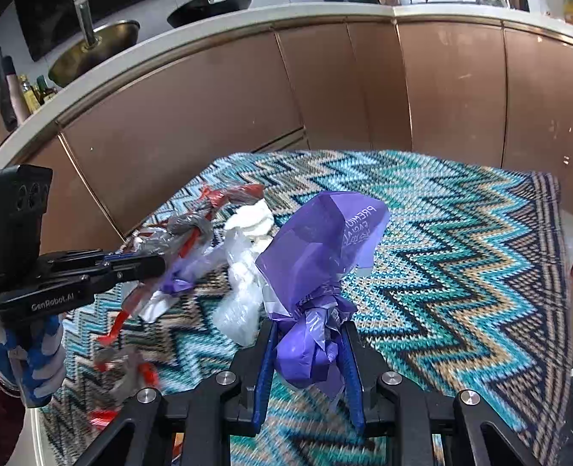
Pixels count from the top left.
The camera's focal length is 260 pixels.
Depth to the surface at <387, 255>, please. Approximately 219 mm.
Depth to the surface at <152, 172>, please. Approximately 536 mm.
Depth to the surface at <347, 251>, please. Approximately 94 mm.
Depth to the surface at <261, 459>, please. Approximately 120 mm.
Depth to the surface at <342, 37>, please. Approximately 676 mm.
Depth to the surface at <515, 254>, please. Approximately 167 mm.
